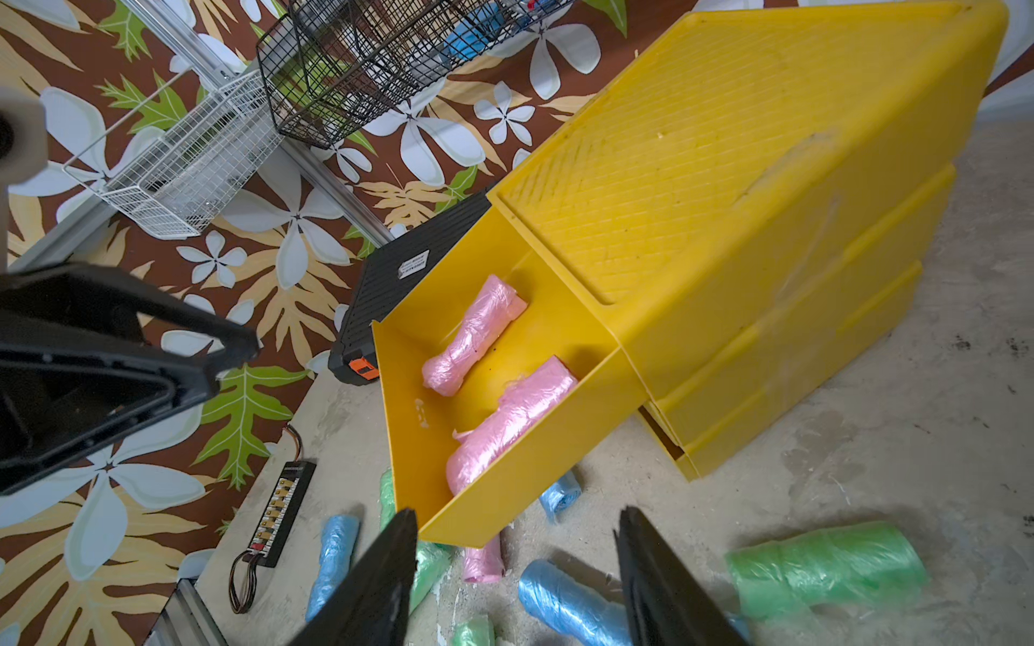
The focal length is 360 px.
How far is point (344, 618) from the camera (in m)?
0.06
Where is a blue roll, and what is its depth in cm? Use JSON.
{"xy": [568, 487], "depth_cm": 33.6}
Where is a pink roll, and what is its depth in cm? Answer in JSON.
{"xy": [497, 306], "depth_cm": 28.6}
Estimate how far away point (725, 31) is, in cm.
24.2
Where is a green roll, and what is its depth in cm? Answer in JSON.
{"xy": [856, 563], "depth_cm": 21.6}
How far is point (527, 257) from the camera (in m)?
0.34
